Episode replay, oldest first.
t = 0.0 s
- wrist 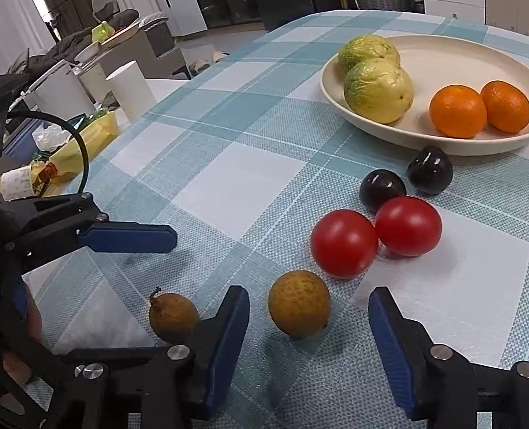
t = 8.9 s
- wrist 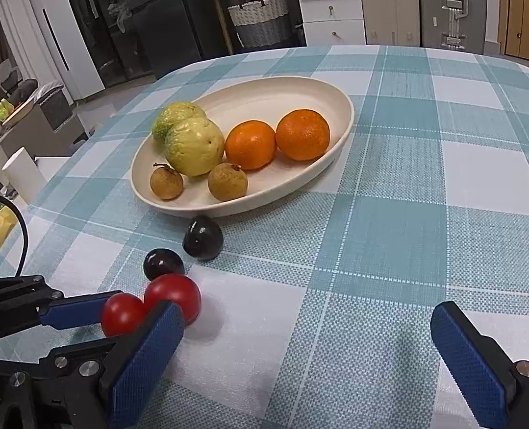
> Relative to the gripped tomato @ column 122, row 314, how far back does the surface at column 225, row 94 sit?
17.9 cm
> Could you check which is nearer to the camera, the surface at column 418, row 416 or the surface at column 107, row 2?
The surface at column 418, row 416
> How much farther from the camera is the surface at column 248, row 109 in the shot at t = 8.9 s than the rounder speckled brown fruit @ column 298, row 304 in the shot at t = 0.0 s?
19.5 cm
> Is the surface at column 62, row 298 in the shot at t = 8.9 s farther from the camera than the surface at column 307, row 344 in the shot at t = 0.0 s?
Yes
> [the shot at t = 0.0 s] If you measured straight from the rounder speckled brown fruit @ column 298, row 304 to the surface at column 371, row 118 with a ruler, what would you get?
13.6 cm
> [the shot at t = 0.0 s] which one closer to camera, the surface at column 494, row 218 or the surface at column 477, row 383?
The surface at column 477, row 383
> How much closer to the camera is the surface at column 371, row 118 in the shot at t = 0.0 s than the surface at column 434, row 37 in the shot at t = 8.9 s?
137.6 cm
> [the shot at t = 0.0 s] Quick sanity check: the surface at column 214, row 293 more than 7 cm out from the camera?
Yes
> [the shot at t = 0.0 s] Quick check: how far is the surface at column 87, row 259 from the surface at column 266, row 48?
36.6 cm
